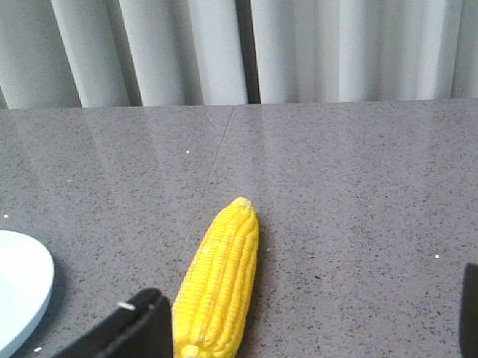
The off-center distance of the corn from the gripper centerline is 70 millimetres left.
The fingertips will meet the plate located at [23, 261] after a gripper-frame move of 250 millimetres left, 137 millimetres down and 272 millimetres forward.
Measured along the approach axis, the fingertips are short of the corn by 177 millimetres.
